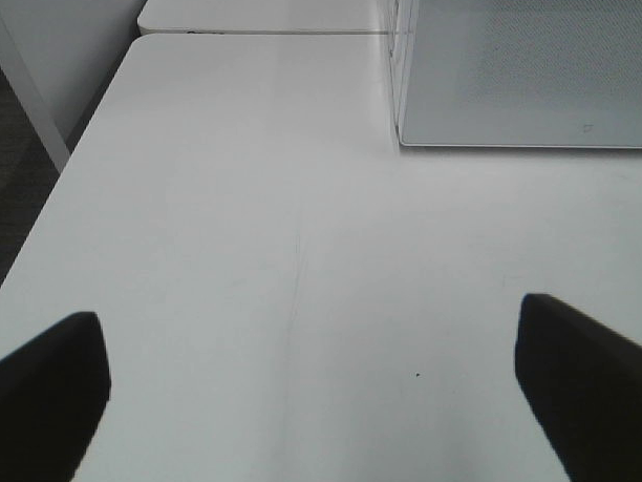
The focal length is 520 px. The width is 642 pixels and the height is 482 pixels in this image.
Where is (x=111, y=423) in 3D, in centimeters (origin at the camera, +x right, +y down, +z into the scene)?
(-14.7, 12.8, 37.3)

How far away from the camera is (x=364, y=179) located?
52.2cm

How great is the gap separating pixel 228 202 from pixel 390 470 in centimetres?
28.0

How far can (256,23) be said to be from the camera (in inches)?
28.52

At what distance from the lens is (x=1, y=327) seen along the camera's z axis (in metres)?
0.42

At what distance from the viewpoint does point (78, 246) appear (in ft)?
1.56

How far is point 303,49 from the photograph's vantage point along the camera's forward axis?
678mm

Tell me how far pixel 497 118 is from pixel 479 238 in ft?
0.41

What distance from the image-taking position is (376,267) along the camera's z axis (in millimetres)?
452

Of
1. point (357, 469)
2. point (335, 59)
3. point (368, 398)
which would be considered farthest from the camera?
point (335, 59)

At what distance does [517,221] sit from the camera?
18.96 inches

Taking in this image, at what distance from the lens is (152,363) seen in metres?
0.40

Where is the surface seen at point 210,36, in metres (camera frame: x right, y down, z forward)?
(-0.153, -0.284, 0.706)

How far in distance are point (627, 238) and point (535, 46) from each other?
187mm

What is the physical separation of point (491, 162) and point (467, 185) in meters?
0.04

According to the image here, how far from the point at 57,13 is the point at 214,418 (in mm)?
478

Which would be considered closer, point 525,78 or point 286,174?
point 525,78

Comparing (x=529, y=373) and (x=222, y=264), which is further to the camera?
(x=222, y=264)

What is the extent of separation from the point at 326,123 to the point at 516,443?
0.37 meters

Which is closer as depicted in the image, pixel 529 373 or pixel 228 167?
pixel 529 373

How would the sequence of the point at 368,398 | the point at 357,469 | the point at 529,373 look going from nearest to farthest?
the point at 529,373 → the point at 357,469 → the point at 368,398

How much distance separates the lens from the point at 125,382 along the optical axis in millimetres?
392

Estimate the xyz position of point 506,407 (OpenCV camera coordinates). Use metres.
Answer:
(0.130, 0.116, 0.374)
